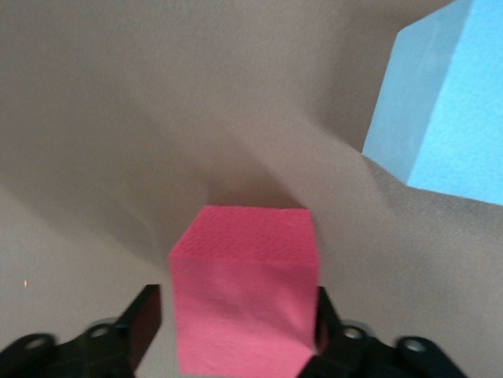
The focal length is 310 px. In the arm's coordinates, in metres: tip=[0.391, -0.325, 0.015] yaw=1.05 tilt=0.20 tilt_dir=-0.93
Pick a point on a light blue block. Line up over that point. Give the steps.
Light blue block: pixel (435, 134)
Going straight down, the gripper lands at: (234, 307)
Offset right in the picture ≈ 0.073 m
Offset up in the picture ≈ 0.095 m
Picture right, in the arm's axes = (cos(yaw), sin(yaw)) = (cos(1.05), sin(1.05)) = (0.498, 0.867)
Picture up, in the arm's axes = (-sin(yaw), cos(yaw)) = (-0.867, 0.498)
Move = offset right × picture right + offset up × picture up = 0.073 × (0.498, 0.867) + 0.095 × (-0.867, 0.498) = (-0.046, 0.111) m
Goal = tip + move = (0.391, -0.325) + (-0.046, 0.111) = (0.345, -0.214) m
Length of the move = √((-0.046)² + 0.111²) = 0.120 m
Lined up before the move (within 0.02 m)? 0.120 ≥ 0.02, so no
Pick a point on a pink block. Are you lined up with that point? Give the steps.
Pink block: pixel (245, 263)
Going straight down, the gripper lands at: (234, 307)
Offset right in the picture ≈ 0.011 m
Offset up in the picture ≈ 0.047 m
Picture right, in the arm's axes = (cos(yaw), sin(yaw)) = (cos(1.05), sin(1.05)) = (0.498, 0.867)
Picture up, in the arm's axes = (-sin(yaw), cos(yaw)) = (-0.867, 0.498)
Move = offset right × picture right + offset up × picture up = 0.011 × (0.498, 0.867) + 0.047 × (-0.867, 0.498) = (-0.035, 0.033) m
Goal = tip + move = (0.391, -0.325) + (-0.035, 0.033) = (0.356, -0.292) m
Length of the move = √((-0.035)² + 0.033²) = 0.048 m
Lined up (within 0.02 m)? 0.048 ≥ 0.02, so no
